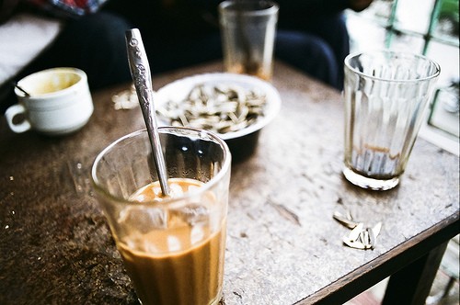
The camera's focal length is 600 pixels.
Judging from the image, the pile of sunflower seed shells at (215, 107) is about 11.1 cm long.
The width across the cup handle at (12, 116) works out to 2.2 cm.
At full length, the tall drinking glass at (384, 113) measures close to 12.3 cm.
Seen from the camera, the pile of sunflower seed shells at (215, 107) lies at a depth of 61.9 cm.
